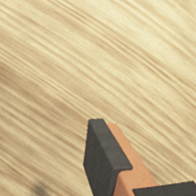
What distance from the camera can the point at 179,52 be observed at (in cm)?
25.1

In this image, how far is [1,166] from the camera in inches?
9.50

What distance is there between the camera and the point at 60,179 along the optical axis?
0.819 feet

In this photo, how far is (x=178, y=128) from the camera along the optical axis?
0.259 metres

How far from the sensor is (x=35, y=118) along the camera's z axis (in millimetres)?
240

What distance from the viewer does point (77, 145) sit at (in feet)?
0.813

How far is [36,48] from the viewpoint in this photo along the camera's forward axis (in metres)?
0.234

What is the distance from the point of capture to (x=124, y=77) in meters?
0.247
